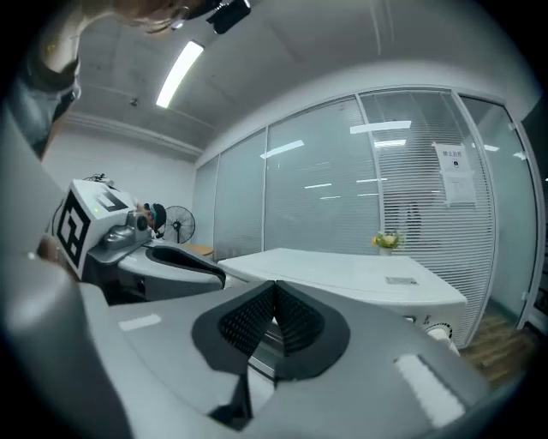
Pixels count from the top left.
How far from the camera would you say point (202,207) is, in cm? 235 cm.
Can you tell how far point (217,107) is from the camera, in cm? 212 cm.
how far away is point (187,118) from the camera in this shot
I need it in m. 2.12 m.
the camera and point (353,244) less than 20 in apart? No.
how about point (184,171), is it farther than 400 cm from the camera No.
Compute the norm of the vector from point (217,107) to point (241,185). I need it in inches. 84 in.
